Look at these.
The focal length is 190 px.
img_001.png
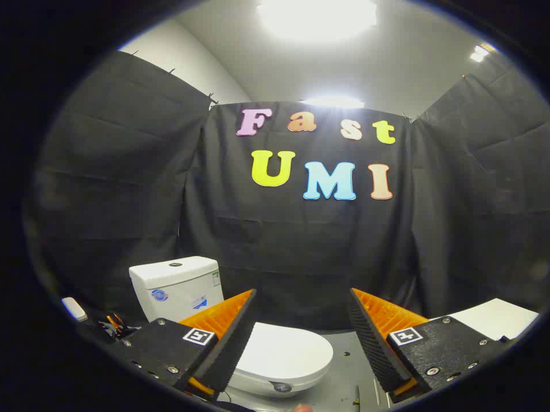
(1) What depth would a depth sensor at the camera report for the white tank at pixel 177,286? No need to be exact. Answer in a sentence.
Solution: I'd say 18 inches.
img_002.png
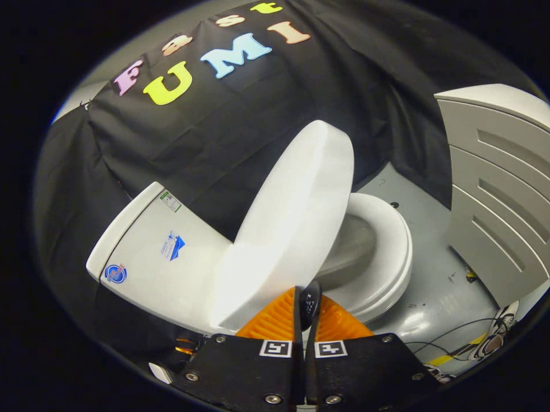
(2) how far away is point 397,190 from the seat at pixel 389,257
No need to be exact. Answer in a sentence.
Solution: I'd say 26 inches.
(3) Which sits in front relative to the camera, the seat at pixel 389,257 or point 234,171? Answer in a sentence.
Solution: That's the seat at pixel 389,257.
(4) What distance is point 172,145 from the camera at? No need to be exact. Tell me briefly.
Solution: Roughly 35 inches from the viewpoint.
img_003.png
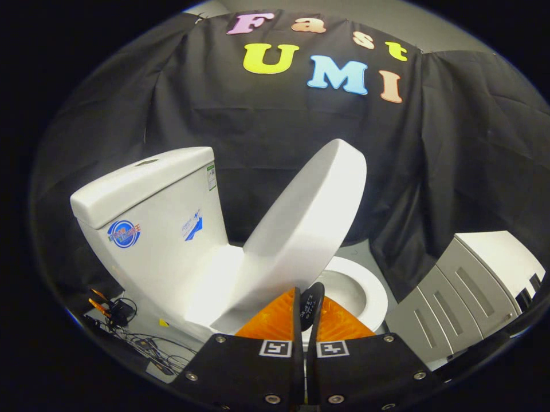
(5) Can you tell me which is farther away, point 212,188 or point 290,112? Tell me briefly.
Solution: Farther: point 290,112
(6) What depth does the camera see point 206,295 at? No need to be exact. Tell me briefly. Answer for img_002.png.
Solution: Estimated at 13 inches.
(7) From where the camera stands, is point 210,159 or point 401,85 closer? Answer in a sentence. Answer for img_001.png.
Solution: It looks like point 210,159 is nearer.
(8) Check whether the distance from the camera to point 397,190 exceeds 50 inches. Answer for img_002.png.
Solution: No
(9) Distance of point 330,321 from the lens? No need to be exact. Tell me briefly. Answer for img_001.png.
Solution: 37 inches from the camera.
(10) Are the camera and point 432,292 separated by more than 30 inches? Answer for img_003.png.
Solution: No
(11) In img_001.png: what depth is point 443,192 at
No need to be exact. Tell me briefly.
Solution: Depth: 28 inches.
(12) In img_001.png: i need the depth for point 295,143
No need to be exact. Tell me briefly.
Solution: Around 54 inches.
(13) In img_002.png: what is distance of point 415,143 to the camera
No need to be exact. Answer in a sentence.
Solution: Point 415,143 sits about 28 inches away.
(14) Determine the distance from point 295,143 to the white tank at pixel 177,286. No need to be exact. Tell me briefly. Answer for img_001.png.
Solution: 51 inches or so.
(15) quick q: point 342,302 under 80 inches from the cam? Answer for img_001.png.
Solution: Yes
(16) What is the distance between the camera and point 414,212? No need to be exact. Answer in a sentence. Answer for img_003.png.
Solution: It's roughly 35 inches from the lens.
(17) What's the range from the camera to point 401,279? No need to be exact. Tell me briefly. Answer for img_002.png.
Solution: About 8 inches from the camera.
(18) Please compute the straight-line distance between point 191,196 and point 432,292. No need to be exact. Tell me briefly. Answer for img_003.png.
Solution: 26 inches or so.
